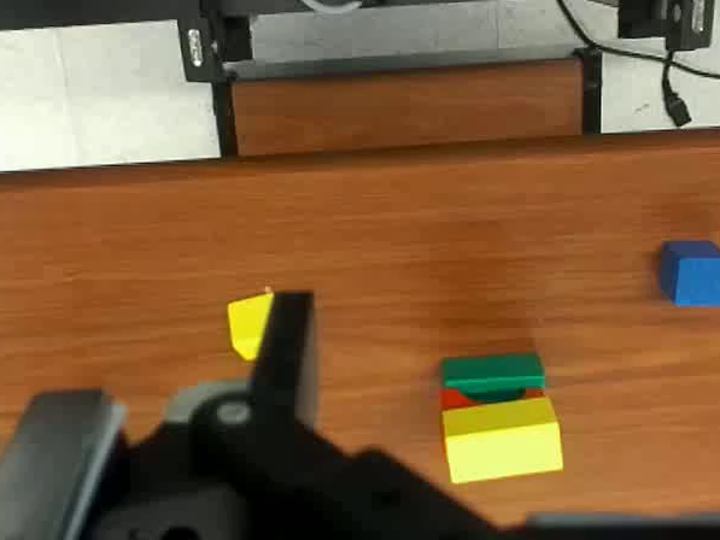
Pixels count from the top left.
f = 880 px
> Is the surface at (34, 529) at a shallower depth than the yellow block seen at (505, 441)? Write 1 for yes and 0 for no.
1
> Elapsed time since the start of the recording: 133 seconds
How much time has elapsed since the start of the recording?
133 seconds
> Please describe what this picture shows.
The picture shows a wooden surface holding yellow, green, red and blue blocks, with a dark gripper in the foreground and a pale floor with a black cable beyond the table.
> Need the farther of the surface at (93, 480) and the surface at (173, 342) from the camera.
The surface at (173, 342)
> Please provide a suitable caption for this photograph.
A robotic gripper is positioned above a wooden table with colored blocks on it.
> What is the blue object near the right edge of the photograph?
A blue block
